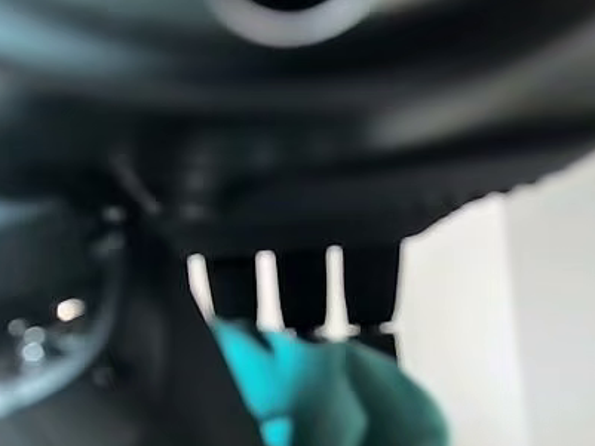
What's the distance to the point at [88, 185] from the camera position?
The depth is 5.7 cm.
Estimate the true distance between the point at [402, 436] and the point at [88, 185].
My estimate is 9.4 cm.
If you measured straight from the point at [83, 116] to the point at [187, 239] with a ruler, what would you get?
Just about 2.6 cm.
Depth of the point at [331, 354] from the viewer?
Maybe 11.1 cm.
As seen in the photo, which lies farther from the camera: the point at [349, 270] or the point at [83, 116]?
The point at [349, 270], I'd say.
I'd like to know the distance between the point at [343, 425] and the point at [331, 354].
About 2.0 cm apart.
